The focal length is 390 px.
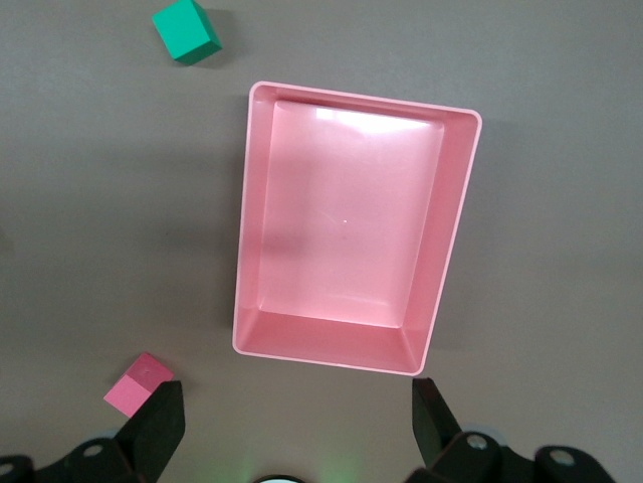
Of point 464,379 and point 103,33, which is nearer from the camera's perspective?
point 103,33

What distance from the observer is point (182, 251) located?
1.831ft

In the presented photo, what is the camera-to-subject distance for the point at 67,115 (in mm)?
507

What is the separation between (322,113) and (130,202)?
0.961 ft

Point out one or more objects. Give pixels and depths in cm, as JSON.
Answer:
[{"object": "pink bin", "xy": [347, 221], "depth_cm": 53.7}]

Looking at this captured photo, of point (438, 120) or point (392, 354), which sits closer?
point (438, 120)

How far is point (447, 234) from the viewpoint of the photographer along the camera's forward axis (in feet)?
1.472

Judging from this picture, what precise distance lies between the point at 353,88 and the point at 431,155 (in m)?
0.133

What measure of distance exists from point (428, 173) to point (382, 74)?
5.43 inches

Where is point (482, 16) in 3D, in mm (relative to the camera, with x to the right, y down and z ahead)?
(189, -270, 459)

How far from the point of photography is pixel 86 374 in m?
0.626

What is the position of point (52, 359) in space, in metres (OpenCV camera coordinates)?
(-0.436, 0.188, 0.619)

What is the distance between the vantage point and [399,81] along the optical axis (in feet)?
1.584

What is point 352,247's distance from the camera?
1.796ft

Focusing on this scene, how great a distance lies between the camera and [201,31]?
42.9 centimetres

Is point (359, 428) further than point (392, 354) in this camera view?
Yes

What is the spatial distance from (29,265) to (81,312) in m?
0.101

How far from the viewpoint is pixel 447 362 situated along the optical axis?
59.8 centimetres
